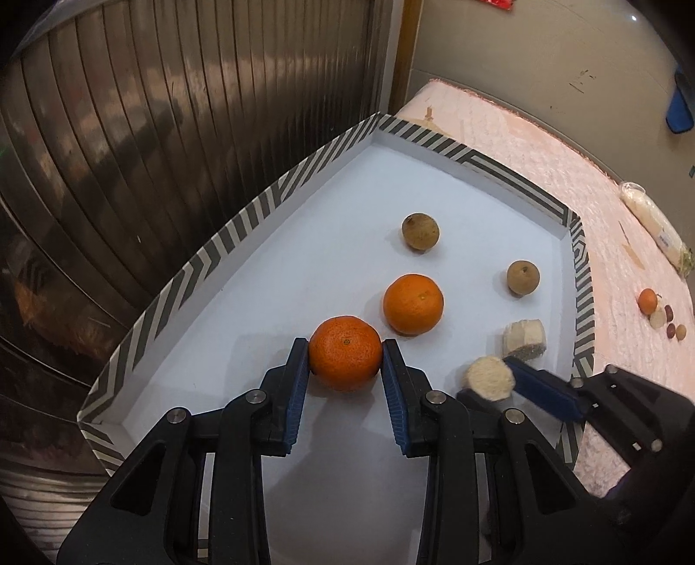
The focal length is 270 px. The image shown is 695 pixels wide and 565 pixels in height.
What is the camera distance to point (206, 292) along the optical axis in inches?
5.46

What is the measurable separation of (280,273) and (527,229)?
0.218 meters

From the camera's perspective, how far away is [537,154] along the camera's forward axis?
0.315 metres

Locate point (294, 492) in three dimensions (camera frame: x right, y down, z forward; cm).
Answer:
(-2.3, 9.8, 9.7)

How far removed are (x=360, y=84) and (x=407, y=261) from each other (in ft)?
1.675

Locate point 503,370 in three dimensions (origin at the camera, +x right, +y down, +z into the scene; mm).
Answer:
(84, 45, 118)

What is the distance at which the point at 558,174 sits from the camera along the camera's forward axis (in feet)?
0.955

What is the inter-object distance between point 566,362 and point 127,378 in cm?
26.4

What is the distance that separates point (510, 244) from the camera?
19.0cm

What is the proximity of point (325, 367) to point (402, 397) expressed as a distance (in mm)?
38

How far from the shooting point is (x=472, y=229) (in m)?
0.194

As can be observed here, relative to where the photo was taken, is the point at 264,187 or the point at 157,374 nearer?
the point at 157,374

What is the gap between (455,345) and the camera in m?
0.142

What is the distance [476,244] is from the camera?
18.6 cm

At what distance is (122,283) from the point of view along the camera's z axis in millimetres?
180

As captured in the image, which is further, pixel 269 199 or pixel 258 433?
pixel 269 199

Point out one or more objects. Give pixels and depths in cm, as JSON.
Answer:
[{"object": "mandarin", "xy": [345, 351], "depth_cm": 10.7}, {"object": "striped tray", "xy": [243, 217], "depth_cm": 14.0}]

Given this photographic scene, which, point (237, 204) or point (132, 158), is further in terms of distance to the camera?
point (237, 204)
